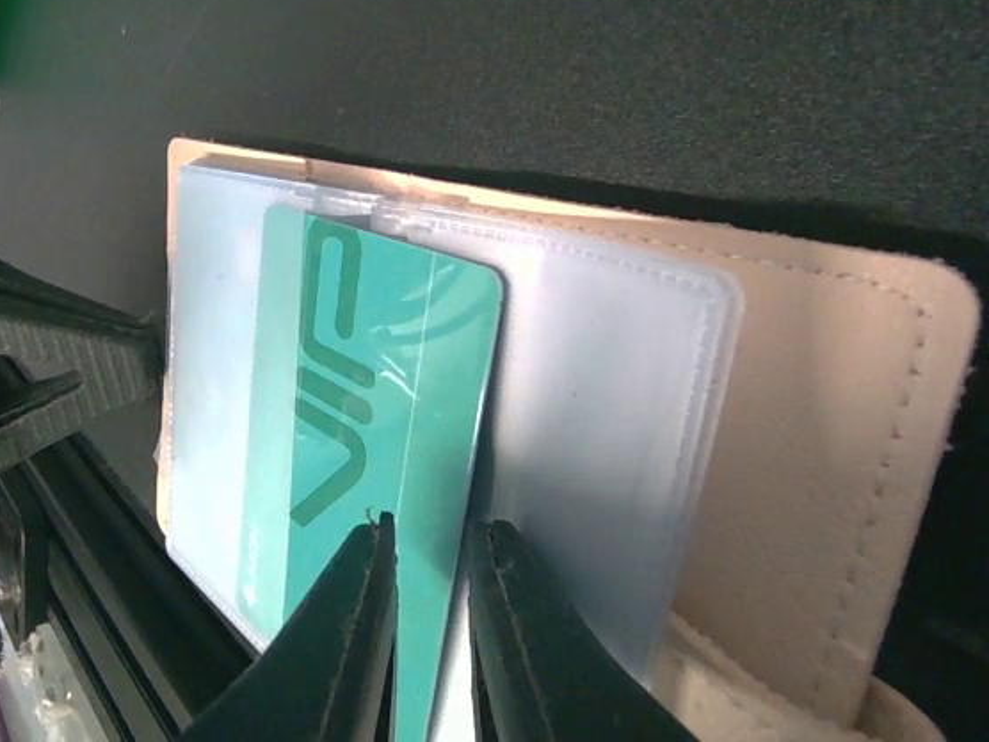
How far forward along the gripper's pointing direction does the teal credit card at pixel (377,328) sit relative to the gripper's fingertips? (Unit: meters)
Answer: About 0.022m.
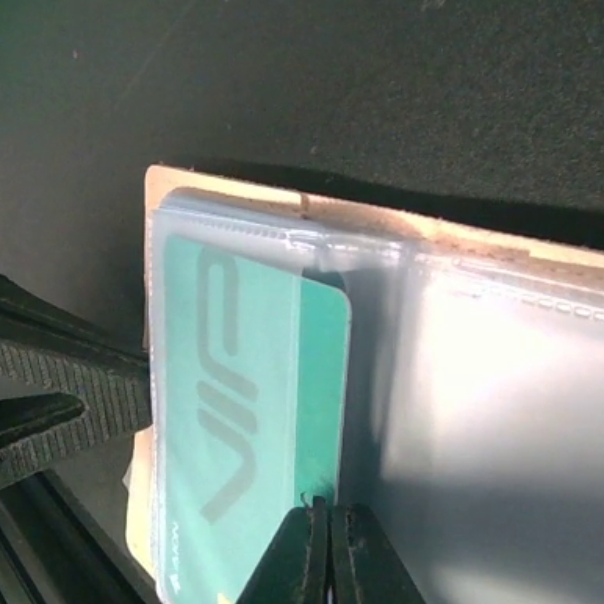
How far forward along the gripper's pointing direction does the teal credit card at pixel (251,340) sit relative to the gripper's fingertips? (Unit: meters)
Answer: About 0.028m.
